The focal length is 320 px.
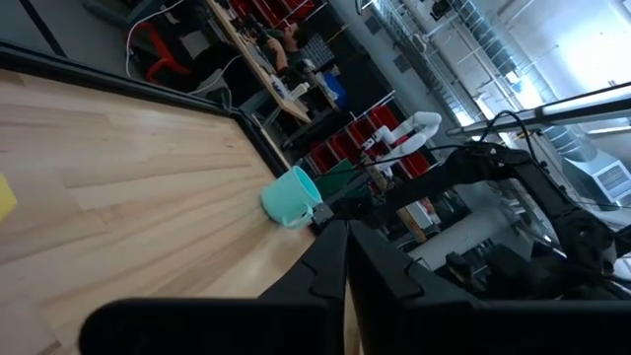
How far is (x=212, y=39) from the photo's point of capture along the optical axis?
10.039ft

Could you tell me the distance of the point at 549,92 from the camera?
10.933ft

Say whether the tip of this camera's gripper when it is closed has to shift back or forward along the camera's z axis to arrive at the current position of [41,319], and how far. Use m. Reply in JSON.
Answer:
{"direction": "forward", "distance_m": 0.088}

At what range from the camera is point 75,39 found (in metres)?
2.099

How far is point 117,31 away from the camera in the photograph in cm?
270.7

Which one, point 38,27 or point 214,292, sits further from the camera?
point 38,27

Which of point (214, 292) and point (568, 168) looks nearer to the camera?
point (214, 292)

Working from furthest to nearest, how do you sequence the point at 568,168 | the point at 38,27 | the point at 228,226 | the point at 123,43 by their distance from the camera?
1. the point at 568,168
2. the point at 123,43
3. the point at 38,27
4. the point at 228,226

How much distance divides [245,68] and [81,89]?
8.176 feet

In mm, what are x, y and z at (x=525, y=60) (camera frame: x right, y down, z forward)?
(2245, -1298, 3406)

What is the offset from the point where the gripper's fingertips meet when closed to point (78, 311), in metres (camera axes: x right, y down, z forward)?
(-0.175, 0.071, 0.108)

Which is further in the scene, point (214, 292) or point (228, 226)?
point (228, 226)

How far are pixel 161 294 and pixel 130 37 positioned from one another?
3084 mm

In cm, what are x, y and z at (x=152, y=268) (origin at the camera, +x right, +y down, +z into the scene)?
(-15.4, 8.2, 29.5)

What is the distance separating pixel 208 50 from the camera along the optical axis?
2835mm

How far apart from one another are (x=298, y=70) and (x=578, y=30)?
251.6cm

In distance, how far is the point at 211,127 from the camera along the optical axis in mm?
644

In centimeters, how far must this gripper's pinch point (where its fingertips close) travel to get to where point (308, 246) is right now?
59.0

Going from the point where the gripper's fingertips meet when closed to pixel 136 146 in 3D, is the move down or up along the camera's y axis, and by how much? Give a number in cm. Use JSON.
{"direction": "up", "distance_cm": 6.2}

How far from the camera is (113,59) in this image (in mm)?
2362

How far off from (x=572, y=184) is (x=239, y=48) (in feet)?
12.510

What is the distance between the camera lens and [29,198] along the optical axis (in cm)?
23.9

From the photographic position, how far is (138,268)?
283mm

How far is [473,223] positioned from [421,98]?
1993 millimetres

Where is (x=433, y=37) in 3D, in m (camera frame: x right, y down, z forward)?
(1.550, -1.918, 4.253)

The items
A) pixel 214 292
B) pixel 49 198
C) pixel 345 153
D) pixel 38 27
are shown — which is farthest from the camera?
pixel 345 153

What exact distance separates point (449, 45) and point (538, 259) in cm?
442.3
